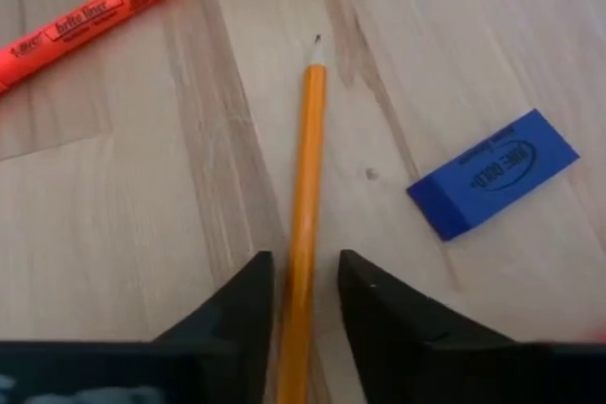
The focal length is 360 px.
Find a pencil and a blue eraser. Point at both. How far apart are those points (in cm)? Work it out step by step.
Pencil: at (295, 340), depth ≈ 9.5 cm
Blue eraser: at (475, 185), depth ≈ 10.1 cm
Difference across the image ≈ 6.5 cm
Depth difference = 10.1 − 9.5 = 0.6 cm
Distance = √(difference across the image² + depth difference²) = √(6.5² + 0.6²) = 6.5 cm
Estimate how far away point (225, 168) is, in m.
0.11
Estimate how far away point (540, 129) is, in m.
0.10
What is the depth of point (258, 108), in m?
0.11
